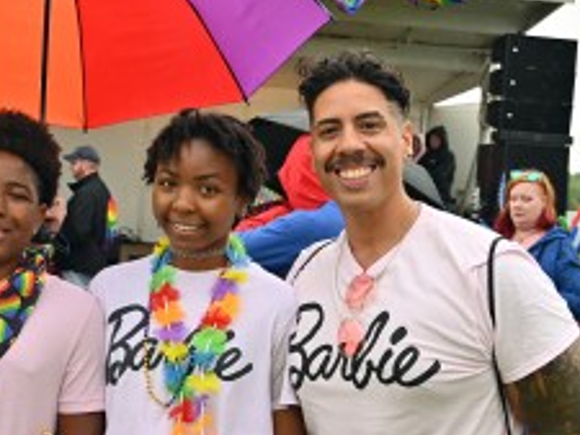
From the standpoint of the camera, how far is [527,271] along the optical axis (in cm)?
161

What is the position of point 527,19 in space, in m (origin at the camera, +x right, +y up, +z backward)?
(2.47, 2.12, -10.13)

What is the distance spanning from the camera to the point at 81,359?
1663mm

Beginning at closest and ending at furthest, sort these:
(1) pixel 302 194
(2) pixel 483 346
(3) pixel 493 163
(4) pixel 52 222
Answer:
1. (2) pixel 483 346
2. (4) pixel 52 222
3. (1) pixel 302 194
4. (3) pixel 493 163

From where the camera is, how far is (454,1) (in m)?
9.25

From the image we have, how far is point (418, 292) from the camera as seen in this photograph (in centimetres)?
164

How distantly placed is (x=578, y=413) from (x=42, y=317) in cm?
95

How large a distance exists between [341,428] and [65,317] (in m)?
0.54

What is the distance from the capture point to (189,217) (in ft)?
6.02

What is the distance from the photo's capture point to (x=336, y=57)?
1.82 m

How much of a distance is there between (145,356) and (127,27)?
4.77ft

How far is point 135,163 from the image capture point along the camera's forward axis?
12.2 m

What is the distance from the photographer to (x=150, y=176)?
1959mm

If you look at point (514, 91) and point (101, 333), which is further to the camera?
point (514, 91)

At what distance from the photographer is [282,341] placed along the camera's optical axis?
178 cm

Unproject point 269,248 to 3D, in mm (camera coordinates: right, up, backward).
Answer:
(-59, -81, -2408)

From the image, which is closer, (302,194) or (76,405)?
(76,405)

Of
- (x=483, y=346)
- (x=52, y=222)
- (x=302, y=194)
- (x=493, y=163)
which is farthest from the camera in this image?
(x=493, y=163)

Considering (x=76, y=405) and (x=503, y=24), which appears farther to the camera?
(x=503, y=24)

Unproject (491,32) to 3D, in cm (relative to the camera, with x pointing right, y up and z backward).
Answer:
(213, 201, -1024)

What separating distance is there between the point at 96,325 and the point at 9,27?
1549mm

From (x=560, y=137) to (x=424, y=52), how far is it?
2.06 meters

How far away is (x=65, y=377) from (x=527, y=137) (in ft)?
27.7
